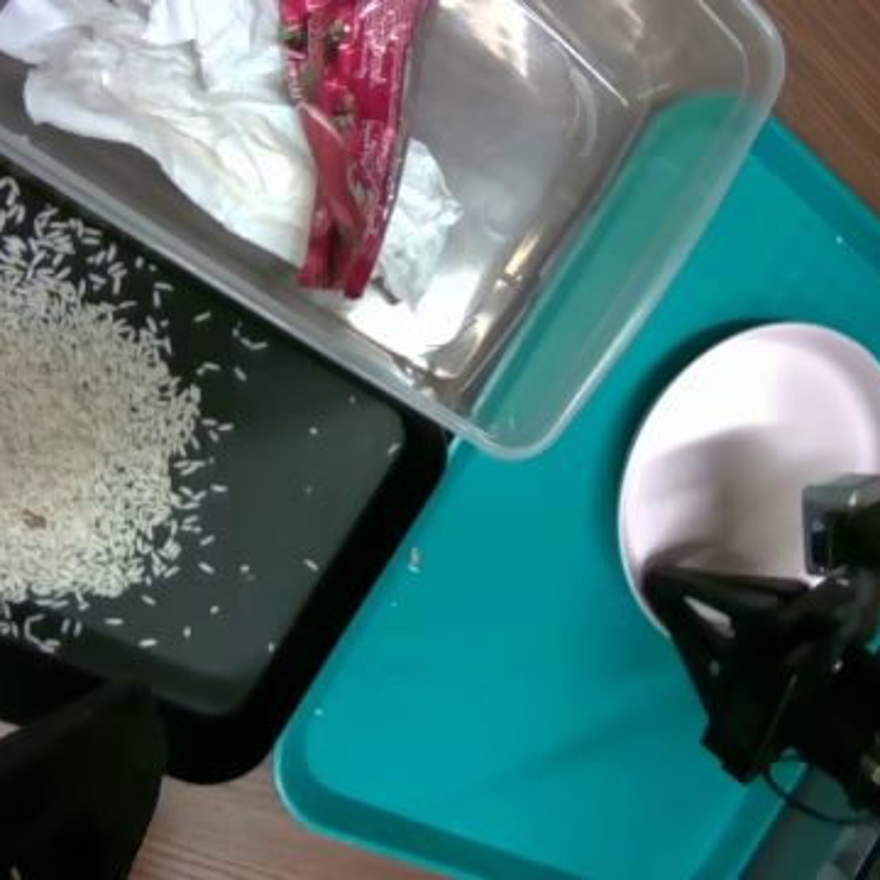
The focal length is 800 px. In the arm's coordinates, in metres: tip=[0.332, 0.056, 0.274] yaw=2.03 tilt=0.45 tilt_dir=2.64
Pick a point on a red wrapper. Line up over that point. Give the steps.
Red wrapper: pixel (350, 37)
Where the gripper would land: (312, 396)
Offset right in the image ≈ 0.015 m
Offset up in the image ≈ 0.136 m
Image right, in the arm's axes = (cos(yaw), sin(yaw)) = (cos(2.03), sin(2.03)) = (-0.443, 0.896)
Image up, in the arm's axes = (-sin(yaw), cos(yaw)) = (-0.896, -0.443)
Move = offset right × image right + offset up × image up = 0.015 × (-0.443, 0.896) + 0.136 × (-0.896, -0.443) = (-0.129, -0.047) m
New position = tip + move = (0.332, 0.056) + (-0.129, -0.047) = (0.203, 0.009) m
Length of the move = √((-0.129)² + (-0.047)²) = 0.137 m
Already lined up (within 0.02 m)? 0.137 ≥ 0.02, so no
